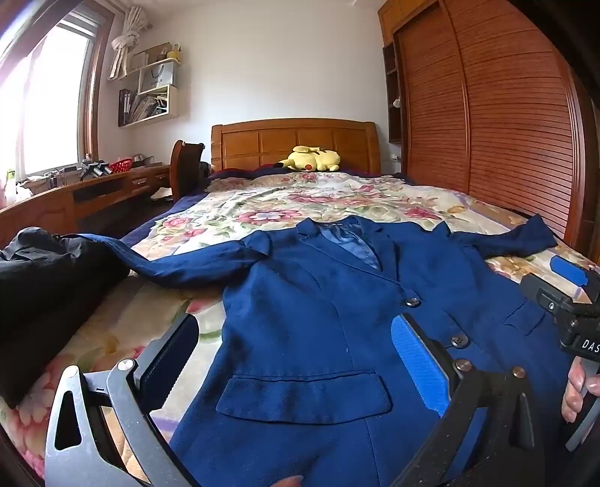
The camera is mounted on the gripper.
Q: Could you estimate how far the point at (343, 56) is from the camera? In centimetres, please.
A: 151.8 cm
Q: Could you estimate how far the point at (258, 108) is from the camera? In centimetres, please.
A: 167.3 cm
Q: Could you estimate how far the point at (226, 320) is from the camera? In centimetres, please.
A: 24.8 cm
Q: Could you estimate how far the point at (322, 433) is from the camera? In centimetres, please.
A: 11.7 cm
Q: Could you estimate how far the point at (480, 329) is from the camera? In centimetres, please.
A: 18.1 cm
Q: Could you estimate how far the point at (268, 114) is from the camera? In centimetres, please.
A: 170.3 cm
